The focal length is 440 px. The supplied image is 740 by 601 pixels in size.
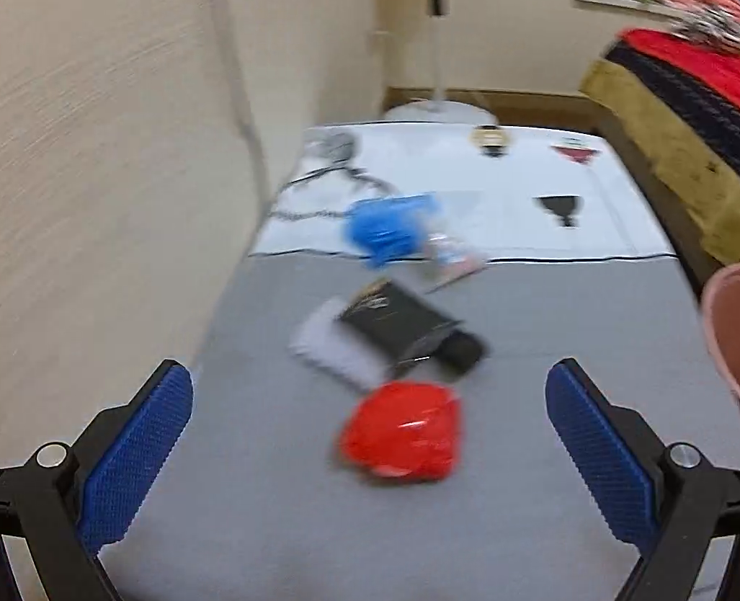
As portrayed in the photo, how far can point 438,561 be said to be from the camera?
24.1 cm

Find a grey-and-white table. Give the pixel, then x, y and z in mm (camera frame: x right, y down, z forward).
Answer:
(299, 546), at (-44, 160, 252)

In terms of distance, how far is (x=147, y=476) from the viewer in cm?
8.6

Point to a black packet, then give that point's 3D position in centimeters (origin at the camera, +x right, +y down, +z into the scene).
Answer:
(407, 330), at (3.0, 2.4, 35.6)

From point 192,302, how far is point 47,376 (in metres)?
0.173

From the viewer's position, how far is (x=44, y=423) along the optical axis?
0.194m

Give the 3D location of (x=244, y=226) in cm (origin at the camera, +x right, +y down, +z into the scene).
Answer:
(-13.7, -7.8, 46.7)

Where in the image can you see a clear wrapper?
[454,261]

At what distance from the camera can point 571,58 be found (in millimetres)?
1394

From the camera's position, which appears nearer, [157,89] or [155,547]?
[155,547]

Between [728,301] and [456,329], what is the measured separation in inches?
14.39

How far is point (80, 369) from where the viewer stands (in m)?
0.228

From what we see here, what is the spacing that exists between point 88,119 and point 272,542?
287mm

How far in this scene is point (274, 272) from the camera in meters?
0.451

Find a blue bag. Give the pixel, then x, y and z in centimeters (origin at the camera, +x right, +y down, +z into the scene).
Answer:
(389, 229), at (2.0, -7.3, 45.7)

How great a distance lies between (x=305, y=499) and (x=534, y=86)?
5.543 ft

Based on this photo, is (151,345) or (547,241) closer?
(151,345)

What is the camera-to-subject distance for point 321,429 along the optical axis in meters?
0.319

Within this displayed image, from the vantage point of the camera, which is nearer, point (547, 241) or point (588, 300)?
point (588, 300)

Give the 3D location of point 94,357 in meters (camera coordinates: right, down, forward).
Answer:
(-0.173, 0.042, 0.242)

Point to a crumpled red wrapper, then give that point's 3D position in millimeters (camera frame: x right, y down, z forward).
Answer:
(403, 439), at (22, 93, 284)

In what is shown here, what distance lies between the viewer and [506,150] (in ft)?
1.984
